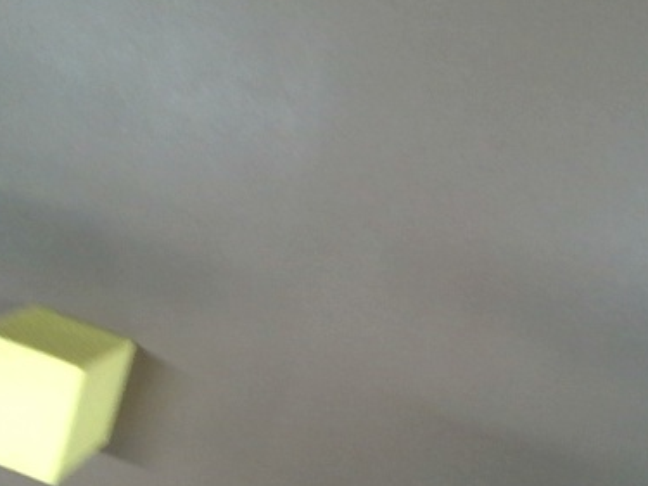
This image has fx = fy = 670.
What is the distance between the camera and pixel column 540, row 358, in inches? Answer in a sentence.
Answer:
Pixel column 540, row 358 sits 13.7 inches from the camera.
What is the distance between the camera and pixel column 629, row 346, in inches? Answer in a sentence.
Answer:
Pixel column 629, row 346 sits 13.5 inches from the camera.
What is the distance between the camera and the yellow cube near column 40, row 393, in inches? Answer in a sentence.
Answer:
The yellow cube near column 40, row 393 sits 12.5 inches from the camera.
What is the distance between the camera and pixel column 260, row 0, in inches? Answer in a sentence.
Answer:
Pixel column 260, row 0 sits 13.8 inches from the camera.
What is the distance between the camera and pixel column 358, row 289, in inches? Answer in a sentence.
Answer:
Pixel column 358, row 289 sits 14.0 inches from the camera.
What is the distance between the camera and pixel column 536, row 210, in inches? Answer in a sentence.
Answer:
Pixel column 536, row 210 sits 13.5 inches from the camera.
